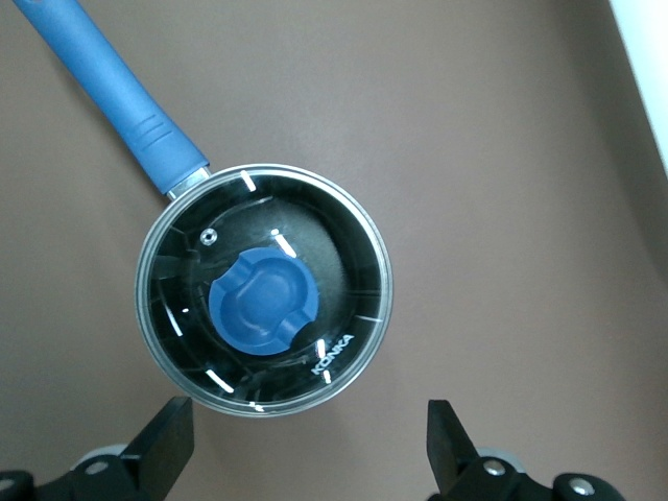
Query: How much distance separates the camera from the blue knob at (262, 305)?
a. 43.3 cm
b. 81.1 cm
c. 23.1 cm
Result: c. 23.1 cm
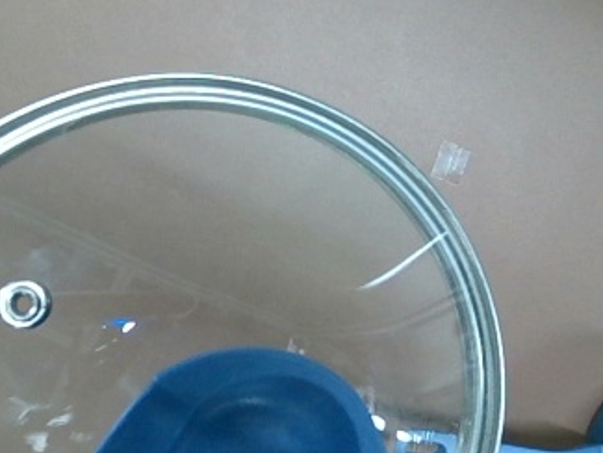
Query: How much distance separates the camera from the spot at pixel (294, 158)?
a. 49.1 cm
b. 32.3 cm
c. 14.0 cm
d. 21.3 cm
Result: a. 49.1 cm
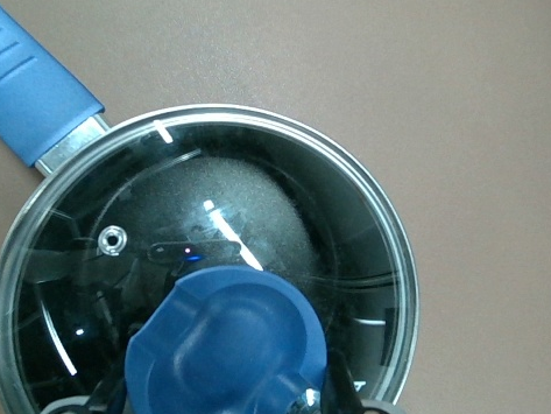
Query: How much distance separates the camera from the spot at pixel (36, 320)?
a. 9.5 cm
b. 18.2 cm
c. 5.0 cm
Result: b. 18.2 cm
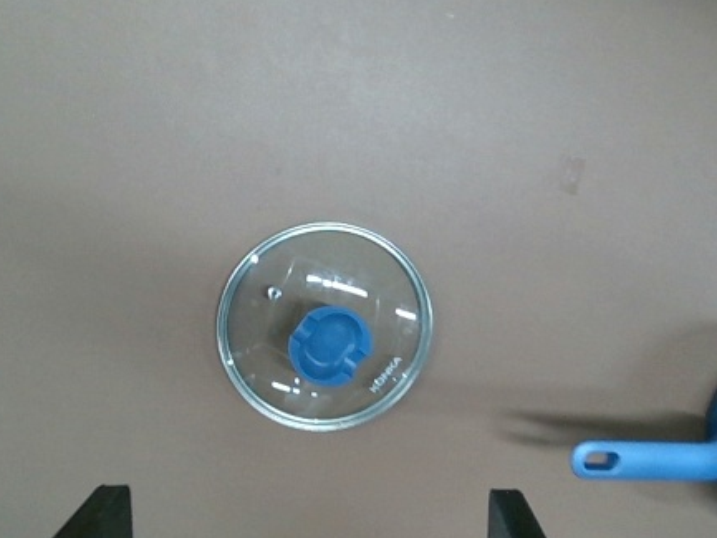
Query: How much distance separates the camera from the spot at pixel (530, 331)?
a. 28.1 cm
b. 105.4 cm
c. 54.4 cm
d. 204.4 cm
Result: c. 54.4 cm
